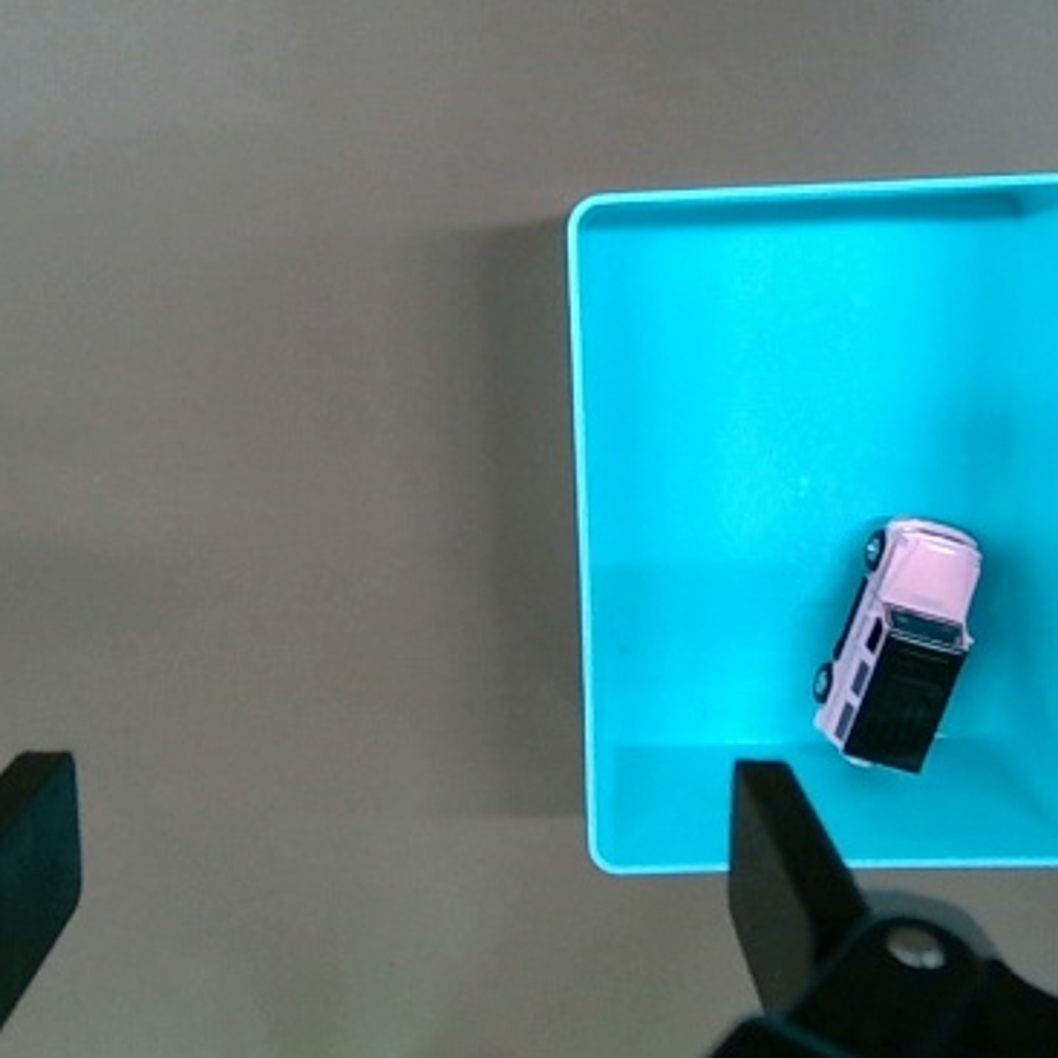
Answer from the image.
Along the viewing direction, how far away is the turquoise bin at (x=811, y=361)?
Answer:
57.3 cm
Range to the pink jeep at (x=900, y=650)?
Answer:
54.5 cm
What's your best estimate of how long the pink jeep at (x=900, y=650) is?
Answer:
12.8 cm
